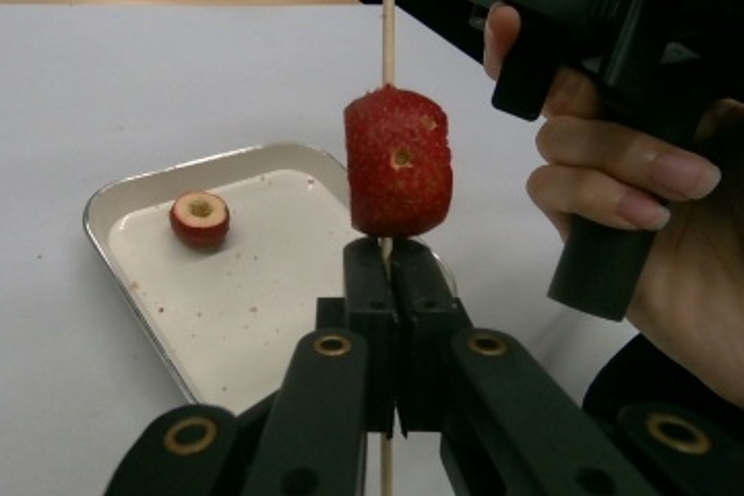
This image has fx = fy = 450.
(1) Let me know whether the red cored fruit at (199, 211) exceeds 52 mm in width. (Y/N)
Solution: N.
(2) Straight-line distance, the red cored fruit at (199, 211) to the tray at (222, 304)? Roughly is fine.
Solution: 51 mm.
